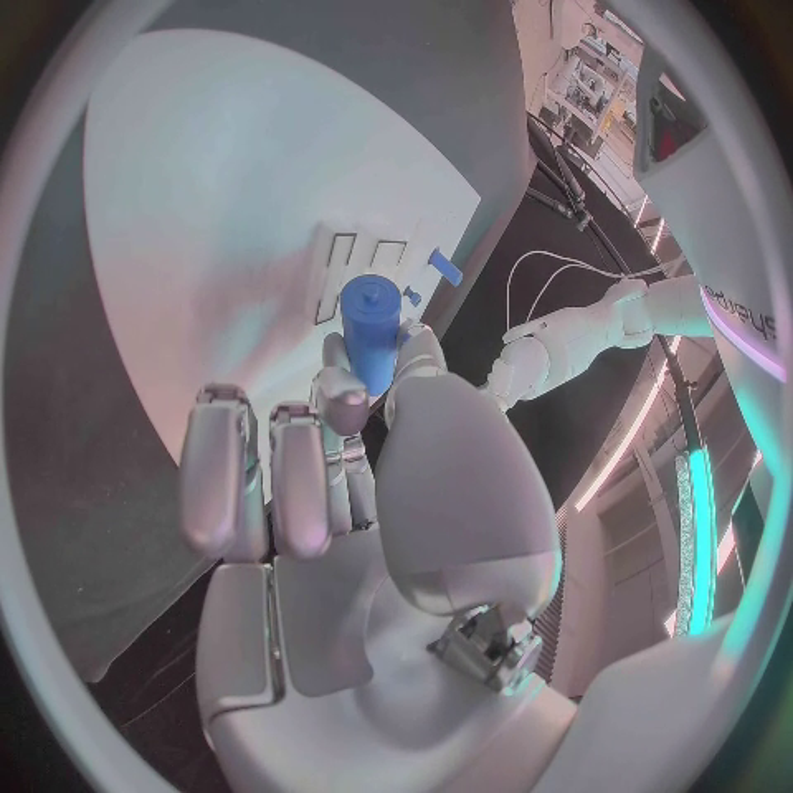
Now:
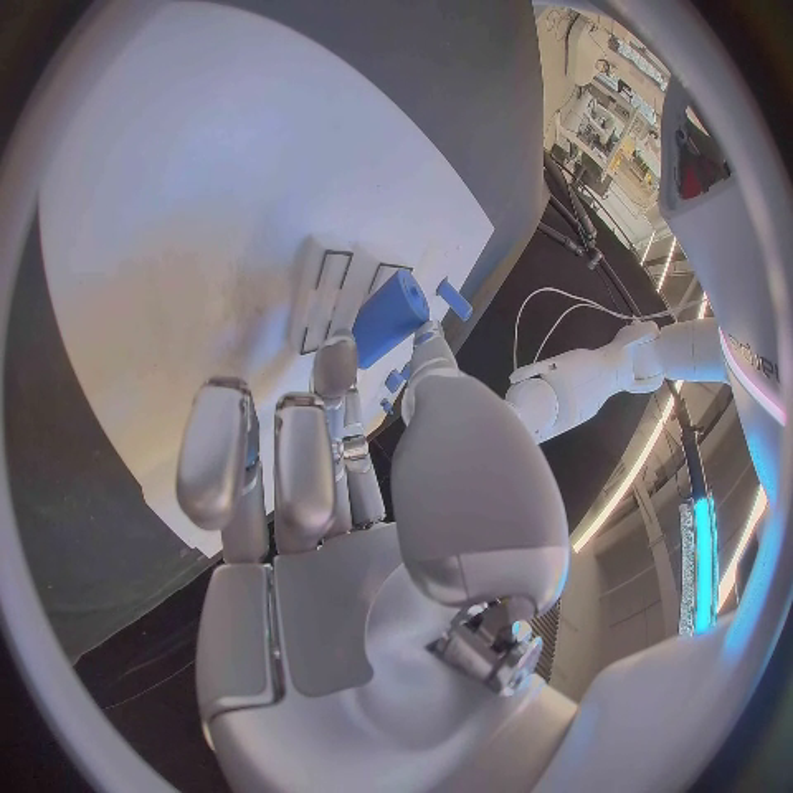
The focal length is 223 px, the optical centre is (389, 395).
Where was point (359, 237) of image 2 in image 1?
[360, 219]
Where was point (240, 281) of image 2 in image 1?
[265, 265]
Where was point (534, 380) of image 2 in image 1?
[526, 339]
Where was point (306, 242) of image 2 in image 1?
[317, 227]
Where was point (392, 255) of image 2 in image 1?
[389, 232]
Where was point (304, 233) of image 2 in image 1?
[314, 221]
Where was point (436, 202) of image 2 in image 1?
[425, 181]
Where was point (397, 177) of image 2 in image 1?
[390, 165]
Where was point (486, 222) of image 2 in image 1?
[473, 193]
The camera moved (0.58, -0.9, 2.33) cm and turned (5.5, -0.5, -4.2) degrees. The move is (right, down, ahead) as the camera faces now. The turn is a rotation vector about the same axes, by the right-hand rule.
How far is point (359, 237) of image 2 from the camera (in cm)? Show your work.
In image 1: (360, 219)
Lens distortion: too large to triangulate
Depth by eye: about 11.5 cm
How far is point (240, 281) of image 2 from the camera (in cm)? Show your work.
In image 1: (265, 265)
Lens distortion: too large to triangulate
Depth by eye: about 8.0 cm
